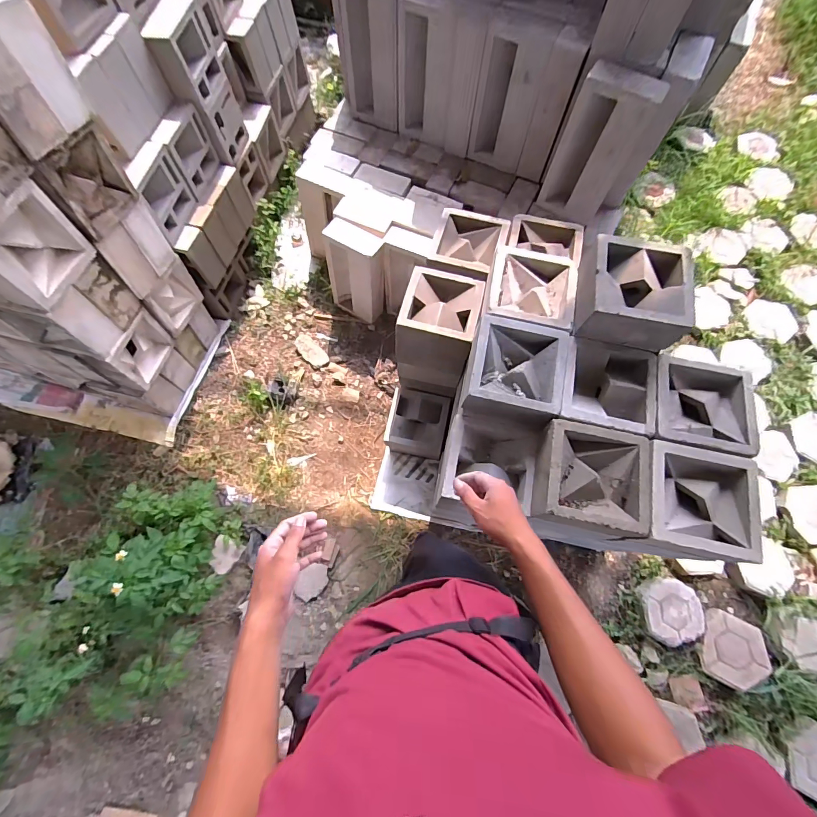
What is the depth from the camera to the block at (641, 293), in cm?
82.1
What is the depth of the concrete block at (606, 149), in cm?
112.9
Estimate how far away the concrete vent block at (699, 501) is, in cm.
75.9
